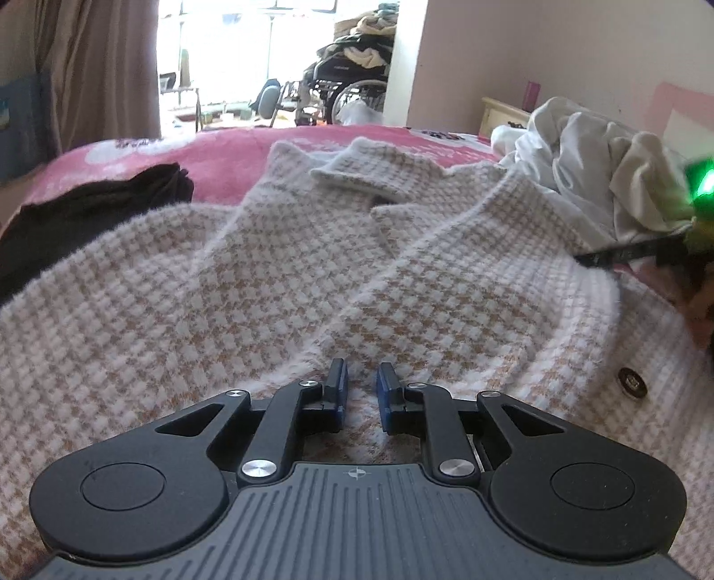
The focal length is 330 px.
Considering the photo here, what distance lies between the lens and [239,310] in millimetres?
168

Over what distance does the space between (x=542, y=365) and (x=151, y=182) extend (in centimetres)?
34.4

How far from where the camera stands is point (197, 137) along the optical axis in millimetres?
428

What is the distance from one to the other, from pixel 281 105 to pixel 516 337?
2119 millimetres

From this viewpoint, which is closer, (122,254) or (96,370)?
(96,370)

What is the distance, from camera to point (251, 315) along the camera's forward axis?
0.550 ft

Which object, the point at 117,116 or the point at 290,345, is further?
the point at 117,116

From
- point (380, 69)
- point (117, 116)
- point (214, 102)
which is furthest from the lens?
point (214, 102)

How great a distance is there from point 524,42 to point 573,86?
35.1 cm

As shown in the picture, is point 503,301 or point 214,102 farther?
point 214,102

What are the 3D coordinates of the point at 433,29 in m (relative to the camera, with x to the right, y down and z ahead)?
(0.346, -1.215, 1.147)

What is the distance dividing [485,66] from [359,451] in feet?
5.809

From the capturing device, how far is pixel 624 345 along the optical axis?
0.174 meters

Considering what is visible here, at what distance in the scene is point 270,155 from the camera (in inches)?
13.04

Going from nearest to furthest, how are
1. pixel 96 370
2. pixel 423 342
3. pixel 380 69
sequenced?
pixel 96 370 < pixel 423 342 < pixel 380 69

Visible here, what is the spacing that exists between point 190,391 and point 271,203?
16.7 centimetres

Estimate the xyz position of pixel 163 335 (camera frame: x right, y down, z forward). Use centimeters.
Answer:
(-9.4, 2.0, 14.1)

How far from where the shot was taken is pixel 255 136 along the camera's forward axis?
44.2cm

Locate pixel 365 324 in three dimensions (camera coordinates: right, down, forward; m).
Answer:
(0.004, 0.015, 0.168)

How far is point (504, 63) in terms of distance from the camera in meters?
1.273

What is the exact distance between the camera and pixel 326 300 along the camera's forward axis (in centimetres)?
18.8

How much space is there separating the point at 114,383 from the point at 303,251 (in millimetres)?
143

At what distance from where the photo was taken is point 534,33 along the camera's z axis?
117.2 cm
